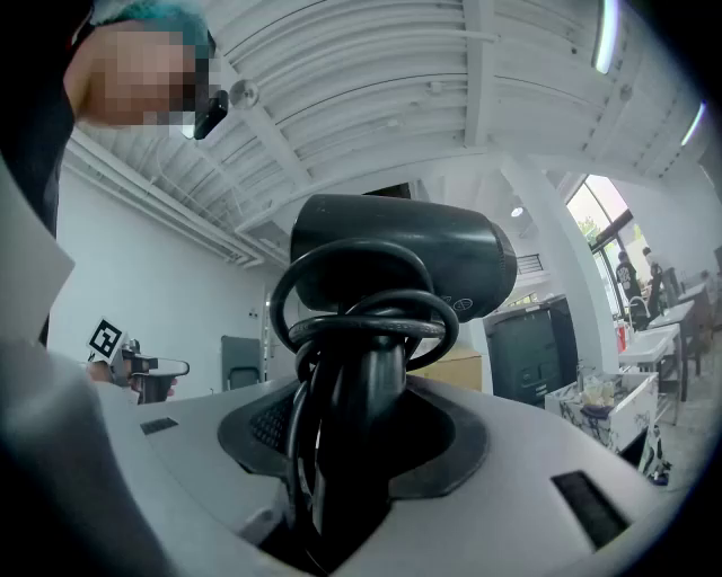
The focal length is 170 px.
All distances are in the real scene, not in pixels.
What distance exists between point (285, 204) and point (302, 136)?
0.665 m

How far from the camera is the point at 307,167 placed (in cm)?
145.0

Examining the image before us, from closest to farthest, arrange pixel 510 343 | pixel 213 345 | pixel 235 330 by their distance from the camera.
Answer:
pixel 510 343
pixel 213 345
pixel 235 330

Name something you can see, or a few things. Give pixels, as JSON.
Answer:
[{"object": "hair dryer", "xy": [395, 265]}]

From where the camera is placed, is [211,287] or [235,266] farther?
[235,266]

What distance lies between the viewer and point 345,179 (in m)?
1.406

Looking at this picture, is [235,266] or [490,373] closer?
[490,373]

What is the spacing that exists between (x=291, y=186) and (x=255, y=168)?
41.5cm

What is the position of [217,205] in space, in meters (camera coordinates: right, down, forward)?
(-1.717, -0.984, 1.570)

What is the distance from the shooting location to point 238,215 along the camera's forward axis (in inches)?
70.79

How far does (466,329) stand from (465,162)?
1.487m

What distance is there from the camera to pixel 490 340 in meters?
1.008

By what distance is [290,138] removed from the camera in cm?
114.8

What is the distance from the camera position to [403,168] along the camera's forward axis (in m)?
1.325

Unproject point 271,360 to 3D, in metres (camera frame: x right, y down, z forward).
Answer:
(-1.430, 1.177, 2.442)

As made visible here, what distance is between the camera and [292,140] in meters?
1.171

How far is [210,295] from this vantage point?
5.772ft

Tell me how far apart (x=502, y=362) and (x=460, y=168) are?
170.6 centimetres
